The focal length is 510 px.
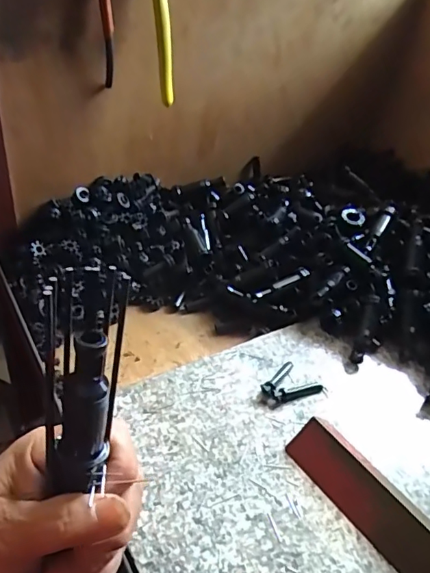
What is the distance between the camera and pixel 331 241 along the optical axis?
22.61 inches

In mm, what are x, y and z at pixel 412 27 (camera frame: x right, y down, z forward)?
(267, -353, 719)

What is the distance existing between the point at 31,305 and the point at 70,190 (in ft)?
0.49

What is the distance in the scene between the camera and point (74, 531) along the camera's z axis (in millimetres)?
208

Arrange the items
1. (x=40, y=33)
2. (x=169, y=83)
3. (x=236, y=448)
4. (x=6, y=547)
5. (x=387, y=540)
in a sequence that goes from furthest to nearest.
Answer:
(x=169, y=83) → (x=40, y=33) → (x=236, y=448) → (x=387, y=540) → (x=6, y=547)

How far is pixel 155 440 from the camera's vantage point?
1.329 ft

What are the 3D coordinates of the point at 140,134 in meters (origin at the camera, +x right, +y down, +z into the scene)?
(-0.087, -0.177, 0.589)

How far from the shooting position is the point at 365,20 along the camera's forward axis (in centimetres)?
68.5

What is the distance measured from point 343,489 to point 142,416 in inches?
6.54

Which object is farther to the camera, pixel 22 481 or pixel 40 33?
pixel 40 33

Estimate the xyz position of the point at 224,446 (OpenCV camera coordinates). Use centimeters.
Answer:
(0.7, 12.9, 40.9)

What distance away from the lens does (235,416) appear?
1.424 ft

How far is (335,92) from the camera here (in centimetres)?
73.8

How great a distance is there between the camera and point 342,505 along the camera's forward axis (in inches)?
15.25

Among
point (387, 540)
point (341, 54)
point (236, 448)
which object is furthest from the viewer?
point (341, 54)

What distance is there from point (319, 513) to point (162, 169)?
17.81 inches

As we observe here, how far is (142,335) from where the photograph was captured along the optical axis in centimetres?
52.5

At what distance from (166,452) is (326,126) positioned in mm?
562

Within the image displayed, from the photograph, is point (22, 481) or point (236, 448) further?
point (236, 448)

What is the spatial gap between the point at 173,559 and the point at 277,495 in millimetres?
92

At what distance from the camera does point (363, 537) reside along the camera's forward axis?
1.217 feet

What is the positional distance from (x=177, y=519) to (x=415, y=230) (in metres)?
0.39
